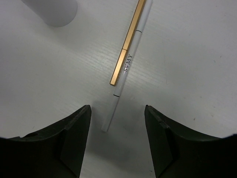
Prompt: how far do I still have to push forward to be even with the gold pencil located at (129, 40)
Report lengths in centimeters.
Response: 5.9 centimetres

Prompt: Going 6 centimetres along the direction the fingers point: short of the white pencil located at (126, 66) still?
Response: No

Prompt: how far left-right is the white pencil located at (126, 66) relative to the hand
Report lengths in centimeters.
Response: 1.0 centimetres to the right

